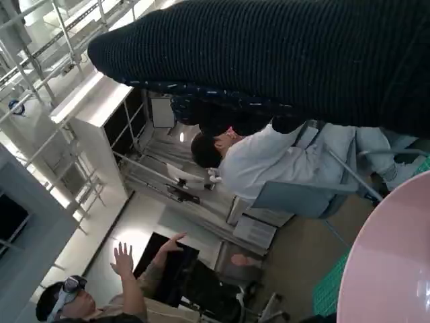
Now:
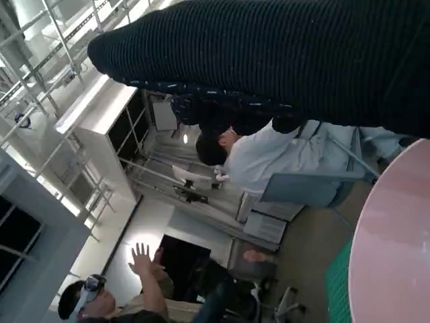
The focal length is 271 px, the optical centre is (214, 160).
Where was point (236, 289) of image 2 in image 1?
[221, 292]
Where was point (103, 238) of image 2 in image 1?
[92, 231]
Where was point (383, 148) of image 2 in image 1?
[377, 163]
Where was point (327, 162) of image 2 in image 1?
[322, 173]
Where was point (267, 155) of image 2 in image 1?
[263, 161]
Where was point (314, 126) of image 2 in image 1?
[312, 136]
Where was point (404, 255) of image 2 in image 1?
[399, 287]
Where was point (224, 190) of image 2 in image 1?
[217, 191]
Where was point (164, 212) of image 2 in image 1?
[155, 209]
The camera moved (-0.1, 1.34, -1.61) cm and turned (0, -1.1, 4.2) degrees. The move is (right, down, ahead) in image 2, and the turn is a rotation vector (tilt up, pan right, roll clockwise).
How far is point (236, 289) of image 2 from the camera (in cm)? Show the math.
In image 1: (221, 292)
Lens distortion: small
With the camera's turn undone = (221, 292) rotated by (0, 1.1, -4.2) degrees = (236, 291)
Disparity in y = 291 − 289 = 2 px, too small to triangulate
Depth ≈ 257.5 cm
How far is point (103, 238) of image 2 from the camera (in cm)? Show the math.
In image 1: (92, 231)
Lens distortion: small
With the camera's turn undone = (92, 231) rotated by (0, 1.1, -4.2) degrees = (104, 239)
Disparity in x = 104 − 103 = 1 px, too small to triangulate
Depth ≈ 422.5 cm
